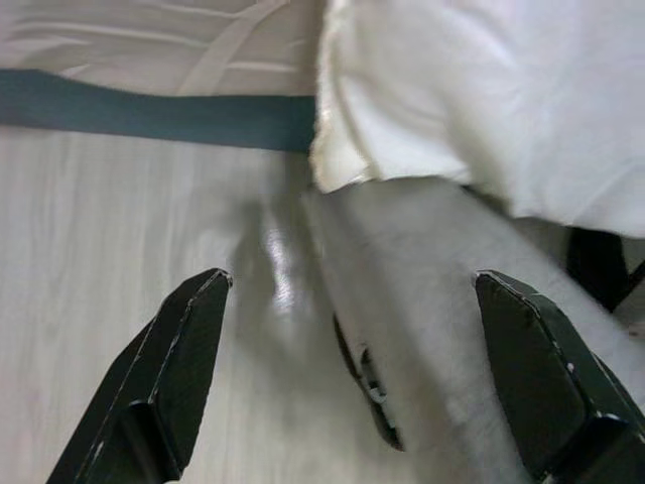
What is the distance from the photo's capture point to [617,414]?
0.07 m

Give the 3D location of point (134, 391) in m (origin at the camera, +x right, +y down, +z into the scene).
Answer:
(-0.032, 0.025, 0.068)

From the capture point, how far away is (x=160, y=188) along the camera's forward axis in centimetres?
54.4

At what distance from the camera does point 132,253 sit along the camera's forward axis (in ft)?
1.77

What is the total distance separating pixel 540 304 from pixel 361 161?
9.2 centimetres

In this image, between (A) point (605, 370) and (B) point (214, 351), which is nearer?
(A) point (605, 370)

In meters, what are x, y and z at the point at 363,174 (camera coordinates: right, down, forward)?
(0.015, -0.026, 0.160)

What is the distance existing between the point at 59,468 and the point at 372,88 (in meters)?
0.15

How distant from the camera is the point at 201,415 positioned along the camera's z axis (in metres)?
0.08

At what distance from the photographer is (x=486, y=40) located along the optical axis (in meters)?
0.14

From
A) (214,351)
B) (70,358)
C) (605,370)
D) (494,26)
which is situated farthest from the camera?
(70,358)

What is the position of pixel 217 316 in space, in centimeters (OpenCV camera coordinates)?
(-2.5, 1.8, 9.7)

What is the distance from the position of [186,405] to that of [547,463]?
71 mm

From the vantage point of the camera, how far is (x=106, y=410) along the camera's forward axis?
6.5 centimetres

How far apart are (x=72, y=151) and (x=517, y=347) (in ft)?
1.93

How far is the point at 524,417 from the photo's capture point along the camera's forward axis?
8.5 centimetres

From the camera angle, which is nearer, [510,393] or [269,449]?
[510,393]

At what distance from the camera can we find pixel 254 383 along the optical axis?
55.6 centimetres

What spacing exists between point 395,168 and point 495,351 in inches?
3.68

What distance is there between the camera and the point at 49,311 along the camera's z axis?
51.5 centimetres

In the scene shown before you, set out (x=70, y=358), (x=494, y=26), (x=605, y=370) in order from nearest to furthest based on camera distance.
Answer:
(x=605, y=370), (x=494, y=26), (x=70, y=358)

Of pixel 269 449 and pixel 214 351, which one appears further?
pixel 269 449

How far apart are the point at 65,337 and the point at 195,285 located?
534mm
